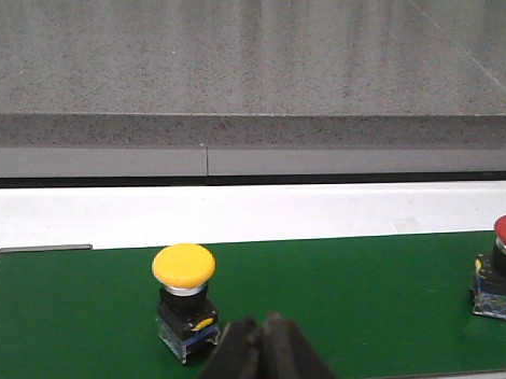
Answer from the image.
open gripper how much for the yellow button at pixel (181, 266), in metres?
roughly 0.039 m

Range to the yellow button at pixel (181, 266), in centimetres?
roughly 32.7 cm

